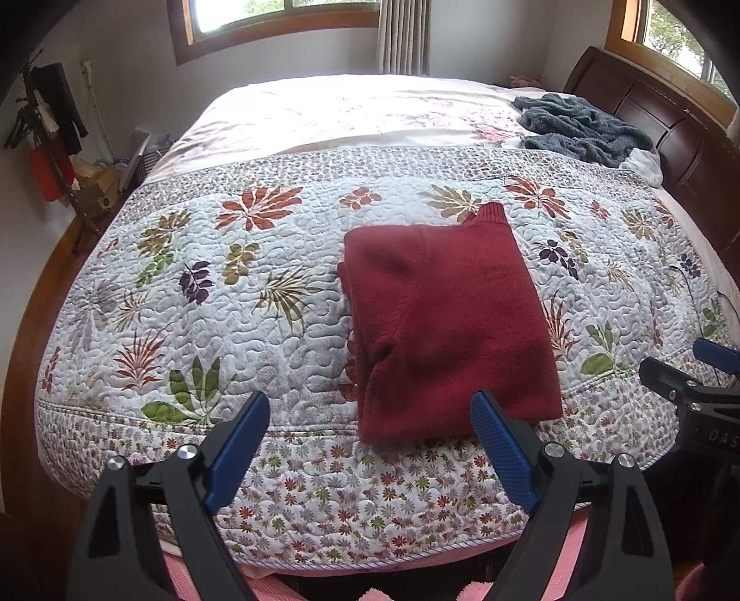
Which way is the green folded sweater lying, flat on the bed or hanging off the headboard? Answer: The folded sweater is lying flat on the bed, but it's dark red, not green.
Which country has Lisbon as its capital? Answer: Portugal
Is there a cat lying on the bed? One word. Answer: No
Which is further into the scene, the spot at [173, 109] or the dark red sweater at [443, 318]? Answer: The spot at [173, 109] is more distant.
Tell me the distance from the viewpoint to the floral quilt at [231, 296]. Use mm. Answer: Close to 357 millimetres.
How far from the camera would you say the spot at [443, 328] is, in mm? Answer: It's 292 millimetres away.
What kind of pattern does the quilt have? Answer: It has multicoloured flowers and leaves printed on a pale quilted background.
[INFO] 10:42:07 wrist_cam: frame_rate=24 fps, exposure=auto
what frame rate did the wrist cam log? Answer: 24 fps
